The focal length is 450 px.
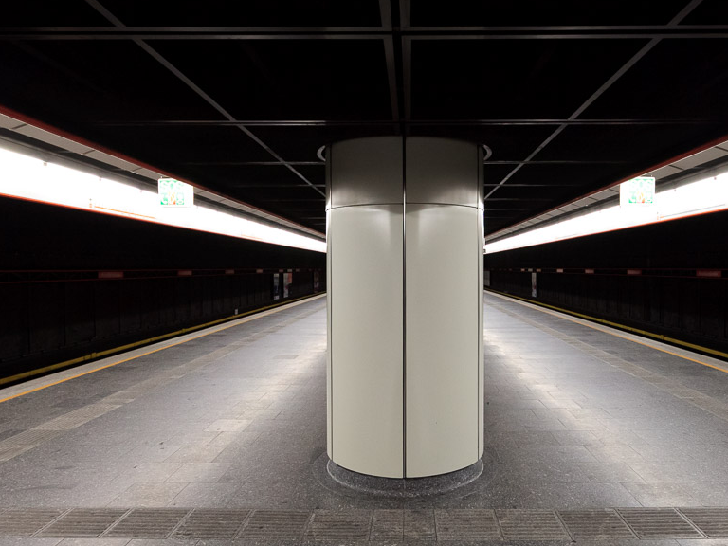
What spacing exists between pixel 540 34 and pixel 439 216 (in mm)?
1906

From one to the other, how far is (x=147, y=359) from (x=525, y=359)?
8.59 meters

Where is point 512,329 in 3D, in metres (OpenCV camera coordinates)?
(5.17, 1.97, 15.12)

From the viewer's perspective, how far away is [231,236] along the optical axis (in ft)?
40.1

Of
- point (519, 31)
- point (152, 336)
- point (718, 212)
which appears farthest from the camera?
point (152, 336)

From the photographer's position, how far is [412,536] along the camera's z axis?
3.28m

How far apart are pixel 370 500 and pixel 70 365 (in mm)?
8699

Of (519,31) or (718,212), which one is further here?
(718,212)

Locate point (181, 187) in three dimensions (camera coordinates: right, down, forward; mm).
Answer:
(-3373, -1591, 8933)

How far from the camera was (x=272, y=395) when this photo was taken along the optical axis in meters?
7.35

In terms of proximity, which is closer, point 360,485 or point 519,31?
point 519,31

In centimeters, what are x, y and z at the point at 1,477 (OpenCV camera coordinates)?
(-340, 195, 456)

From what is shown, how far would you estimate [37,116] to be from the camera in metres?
3.47

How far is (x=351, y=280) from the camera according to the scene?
169 inches

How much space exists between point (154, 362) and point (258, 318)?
9.43 metres

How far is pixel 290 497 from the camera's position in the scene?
3975 mm

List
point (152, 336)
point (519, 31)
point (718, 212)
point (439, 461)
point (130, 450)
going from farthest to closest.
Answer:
point (152, 336)
point (718, 212)
point (130, 450)
point (439, 461)
point (519, 31)

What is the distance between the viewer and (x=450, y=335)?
4177mm

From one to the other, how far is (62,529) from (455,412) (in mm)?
3266

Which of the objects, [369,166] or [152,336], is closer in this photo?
[369,166]

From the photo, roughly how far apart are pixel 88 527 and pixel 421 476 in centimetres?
267

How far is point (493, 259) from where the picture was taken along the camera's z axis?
94.0ft

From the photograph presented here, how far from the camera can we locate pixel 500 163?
4968 mm
